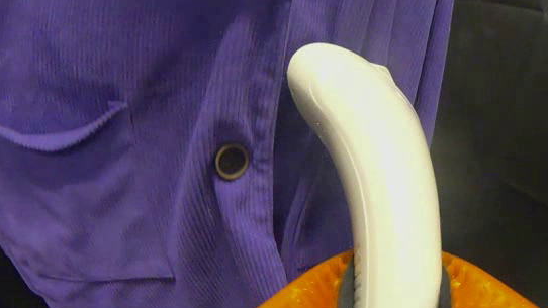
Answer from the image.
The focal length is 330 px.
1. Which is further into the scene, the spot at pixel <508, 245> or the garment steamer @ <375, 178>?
spot at pixel <508, 245>
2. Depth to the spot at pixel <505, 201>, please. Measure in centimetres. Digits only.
54.6
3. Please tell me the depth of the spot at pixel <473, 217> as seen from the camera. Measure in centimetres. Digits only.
61.7
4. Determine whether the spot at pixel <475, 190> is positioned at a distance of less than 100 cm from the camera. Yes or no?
Yes
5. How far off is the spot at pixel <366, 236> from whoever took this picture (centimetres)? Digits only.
11.2
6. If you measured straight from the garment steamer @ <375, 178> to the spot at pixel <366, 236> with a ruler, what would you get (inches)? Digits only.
1.0
